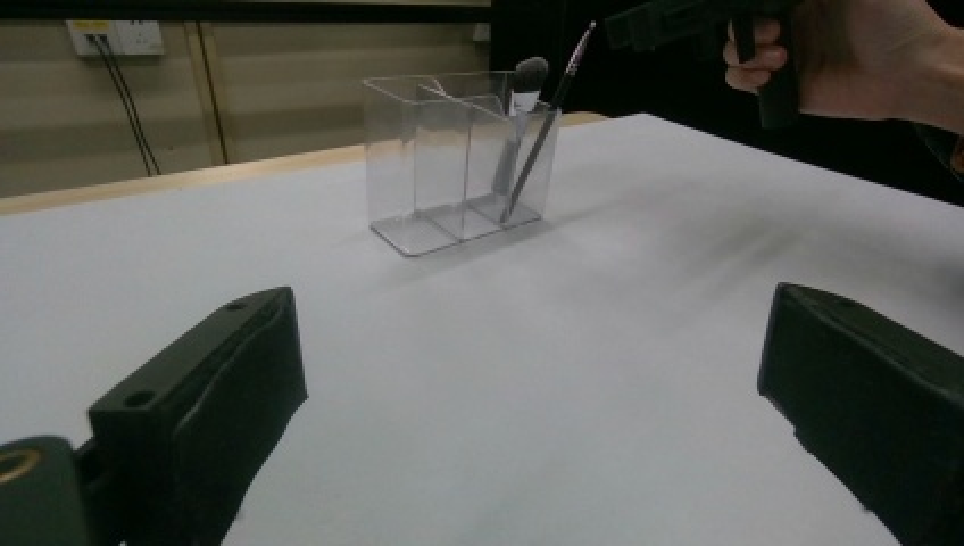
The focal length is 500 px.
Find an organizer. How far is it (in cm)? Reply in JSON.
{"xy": [446, 146], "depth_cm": 29.5}
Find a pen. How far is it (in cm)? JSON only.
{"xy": [508, 214], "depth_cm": 36.0}
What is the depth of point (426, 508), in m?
0.177
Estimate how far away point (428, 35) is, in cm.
166.2
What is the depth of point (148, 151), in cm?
125.9
